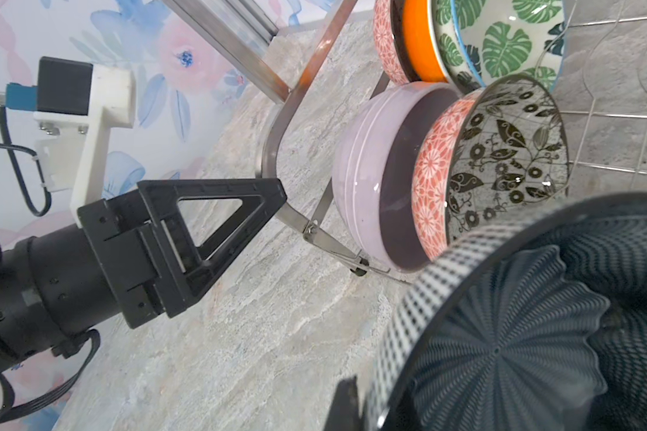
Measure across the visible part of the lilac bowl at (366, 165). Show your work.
Actual size ≈ 9.7 cm
Edges: (371, 258), (405, 84)
Size in pixels = sqrt((405 - 371)^2 + (258 - 84)^2) = 177 px
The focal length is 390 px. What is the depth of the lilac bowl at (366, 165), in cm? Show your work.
Depth = focal length * actual size / size in pixels = 390 * 9.7 / 177 = 21.4 cm
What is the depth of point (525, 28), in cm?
31.8
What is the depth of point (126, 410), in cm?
46.3
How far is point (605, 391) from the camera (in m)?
0.119
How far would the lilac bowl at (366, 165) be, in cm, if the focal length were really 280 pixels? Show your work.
Depth = focal length * actual size / size in pixels = 280 * 9.7 / 177 = 15.3 cm
